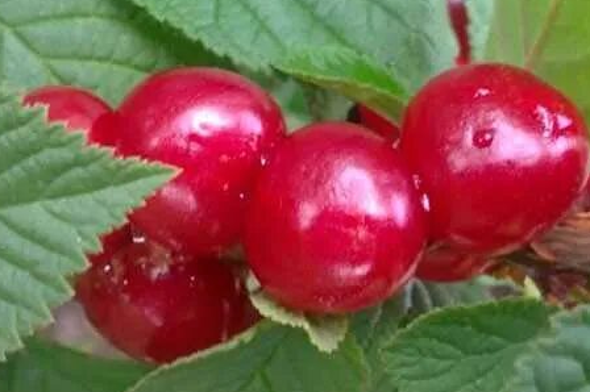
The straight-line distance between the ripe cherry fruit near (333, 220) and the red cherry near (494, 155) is 13 millimetres.
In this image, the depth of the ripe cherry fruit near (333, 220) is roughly 147 millimetres.
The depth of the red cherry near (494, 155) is 151 millimetres.
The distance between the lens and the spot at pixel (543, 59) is 168 millimetres.
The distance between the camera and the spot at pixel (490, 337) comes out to 156 millimetres.
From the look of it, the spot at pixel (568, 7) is 162 millimetres from the camera.
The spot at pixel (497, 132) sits 152 millimetres from the camera.
